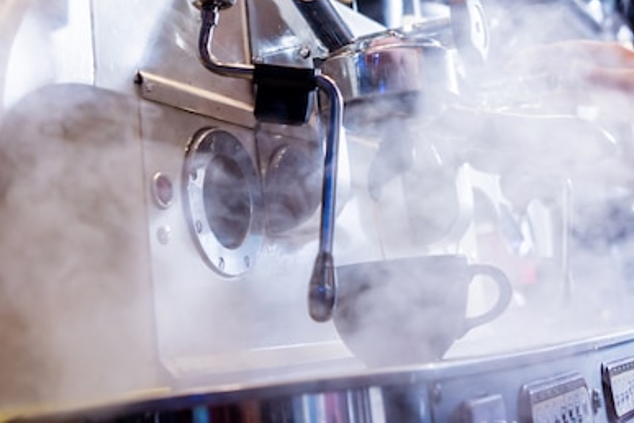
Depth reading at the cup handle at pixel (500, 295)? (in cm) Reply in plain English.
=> Around 99.5 cm.
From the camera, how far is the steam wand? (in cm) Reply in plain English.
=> 97.6 cm, roughly.
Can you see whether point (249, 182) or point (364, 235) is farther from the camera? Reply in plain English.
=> It's point (364, 235).
